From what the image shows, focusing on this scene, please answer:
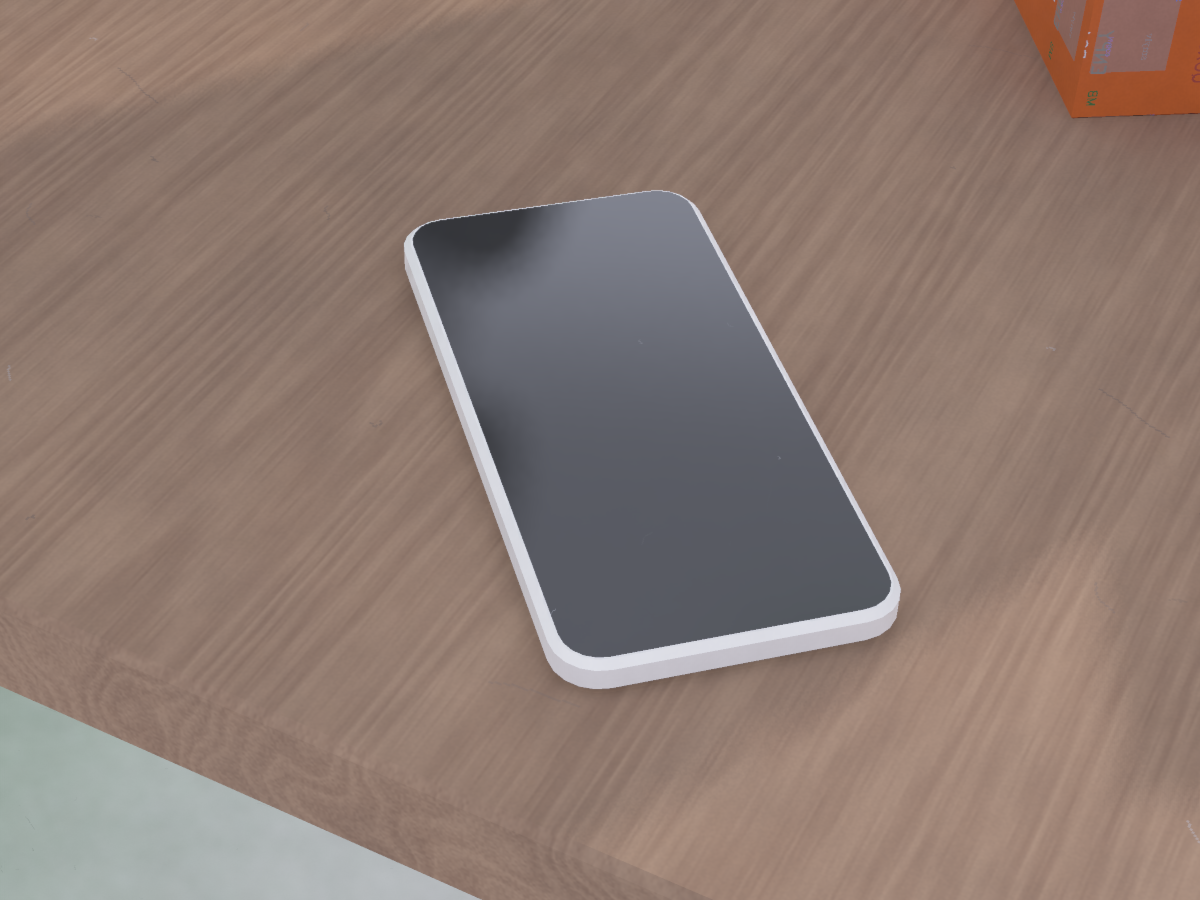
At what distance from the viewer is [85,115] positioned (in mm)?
569

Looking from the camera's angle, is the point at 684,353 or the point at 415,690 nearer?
the point at 415,690

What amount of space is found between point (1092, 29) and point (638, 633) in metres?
0.227

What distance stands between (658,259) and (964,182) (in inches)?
3.56

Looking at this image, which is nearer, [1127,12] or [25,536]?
[25,536]

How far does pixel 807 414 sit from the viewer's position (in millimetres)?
480

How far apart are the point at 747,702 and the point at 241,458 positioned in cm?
12.2

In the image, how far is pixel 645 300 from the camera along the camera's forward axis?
0.506m

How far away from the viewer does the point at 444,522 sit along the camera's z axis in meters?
0.462

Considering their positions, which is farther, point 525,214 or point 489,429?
point 525,214

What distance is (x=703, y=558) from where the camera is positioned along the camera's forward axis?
44.5cm

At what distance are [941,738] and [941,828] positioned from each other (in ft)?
0.071

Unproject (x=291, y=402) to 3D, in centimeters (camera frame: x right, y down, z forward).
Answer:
(-6.7, -1.0, 48.9)

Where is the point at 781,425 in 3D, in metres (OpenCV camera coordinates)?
(0.038, -0.005, 0.475)

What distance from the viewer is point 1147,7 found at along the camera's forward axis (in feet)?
1.846

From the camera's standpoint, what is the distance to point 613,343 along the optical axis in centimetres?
49.4

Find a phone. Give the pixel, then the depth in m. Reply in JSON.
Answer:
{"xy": [642, 442], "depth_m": 0.470}

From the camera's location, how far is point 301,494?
0.467m
